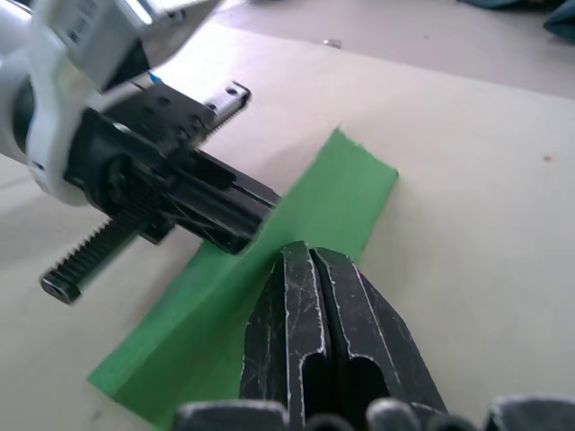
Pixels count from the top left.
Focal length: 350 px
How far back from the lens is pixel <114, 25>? 10.0 centimetres.
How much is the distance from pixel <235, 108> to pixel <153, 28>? 8.8 centimetres.
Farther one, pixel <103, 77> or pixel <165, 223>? Pixel <165, 223>.
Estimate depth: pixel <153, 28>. 10.0 centimetres.
